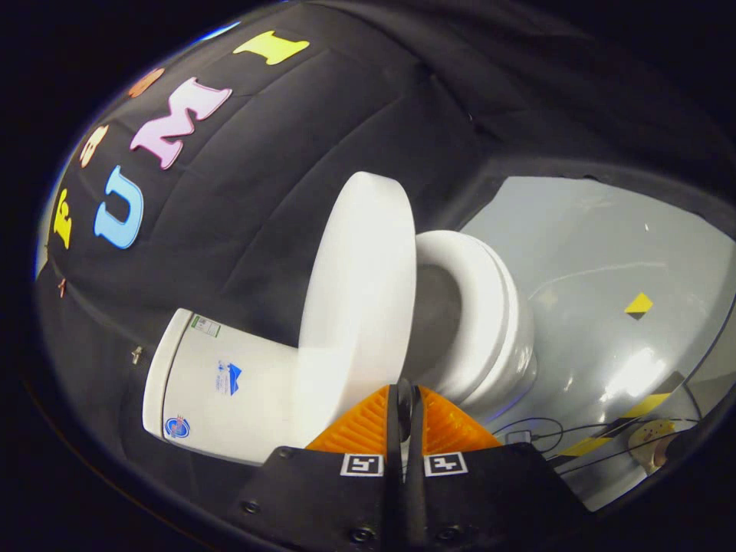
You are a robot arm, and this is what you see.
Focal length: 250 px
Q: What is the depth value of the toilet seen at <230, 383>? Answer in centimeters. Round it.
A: about 41 cm
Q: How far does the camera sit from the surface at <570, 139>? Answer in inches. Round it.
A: about 17 in
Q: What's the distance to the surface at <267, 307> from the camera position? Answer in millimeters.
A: about 936 mm
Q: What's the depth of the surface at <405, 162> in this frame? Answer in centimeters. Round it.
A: about 79 cm
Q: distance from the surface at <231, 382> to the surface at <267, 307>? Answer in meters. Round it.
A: about 0.55 m
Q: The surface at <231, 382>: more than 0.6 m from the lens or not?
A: nope
